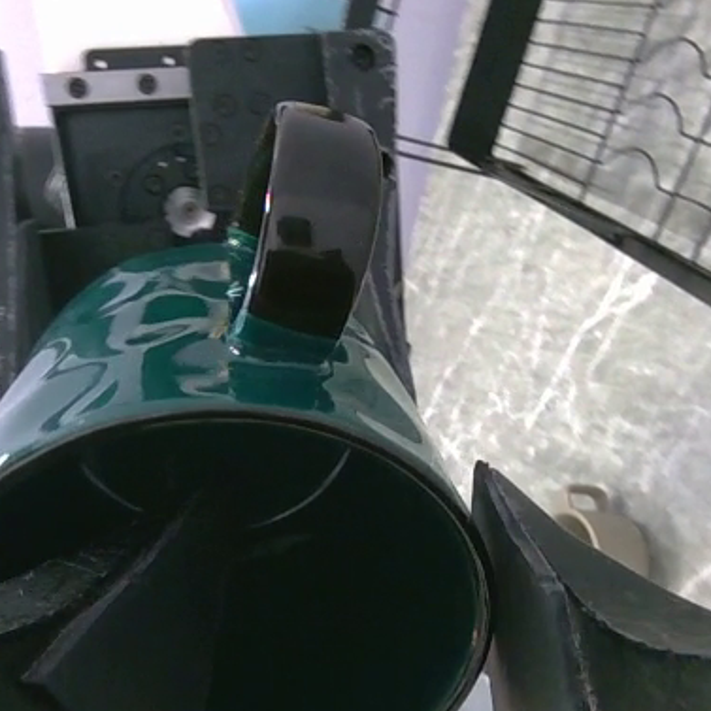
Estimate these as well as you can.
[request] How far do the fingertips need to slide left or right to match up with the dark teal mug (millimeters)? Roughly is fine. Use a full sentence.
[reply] The arm's lateral step to align the jaws with the dark teal mug is 17 mm to the left.
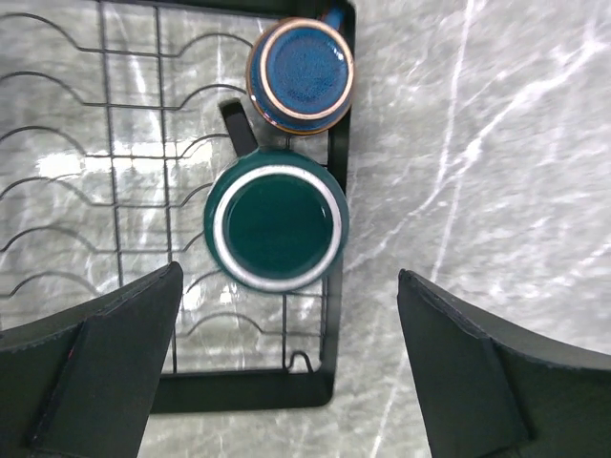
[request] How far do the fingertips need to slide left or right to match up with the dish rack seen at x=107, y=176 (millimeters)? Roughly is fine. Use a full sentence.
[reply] The arm's lateral step to align the jaws with the dish rack is 150 mm to the left.
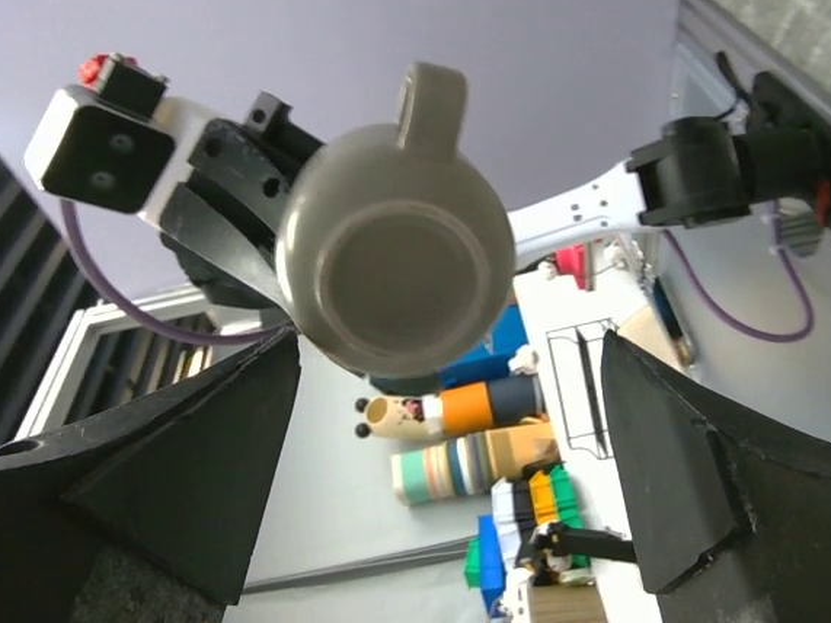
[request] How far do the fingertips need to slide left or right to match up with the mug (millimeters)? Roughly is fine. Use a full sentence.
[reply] The arm's lateral step to align the jaws with the mug is 11 mm to the left.
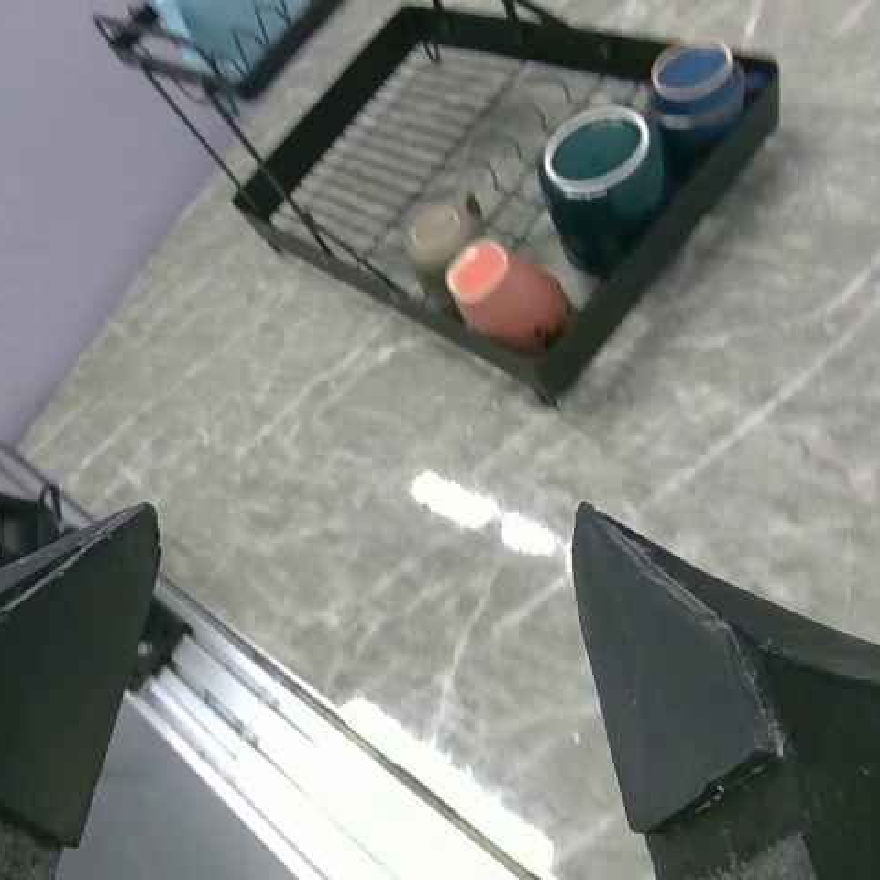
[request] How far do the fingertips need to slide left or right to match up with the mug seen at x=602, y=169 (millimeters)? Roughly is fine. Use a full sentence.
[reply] The arm's lateral step to align the jaws with the mug seen at x=602, y=169 is 144 mm to the right.
